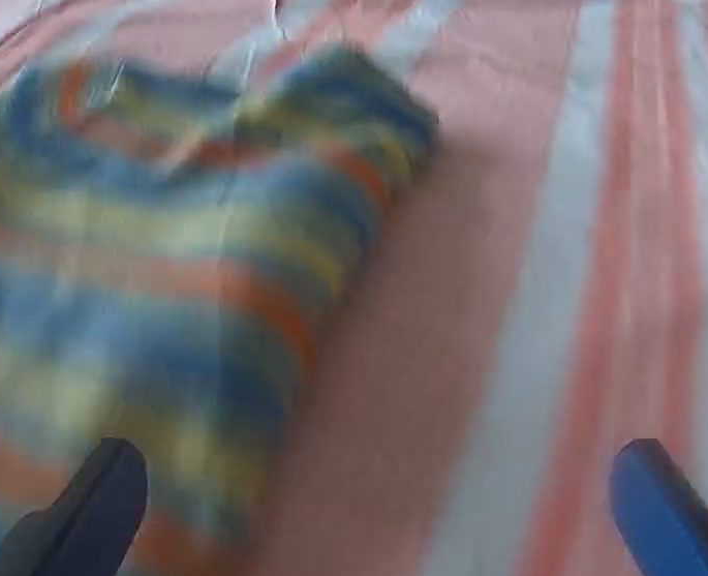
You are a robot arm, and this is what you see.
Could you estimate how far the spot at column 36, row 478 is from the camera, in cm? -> 14.9 cm
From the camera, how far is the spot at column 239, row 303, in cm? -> 18.2 cm
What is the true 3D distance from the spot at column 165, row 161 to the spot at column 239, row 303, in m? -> 0.096 m
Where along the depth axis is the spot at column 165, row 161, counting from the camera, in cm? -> 24.7 cm
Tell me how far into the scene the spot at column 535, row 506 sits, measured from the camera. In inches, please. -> 6.6 in
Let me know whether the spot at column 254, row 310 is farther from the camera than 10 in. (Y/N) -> N
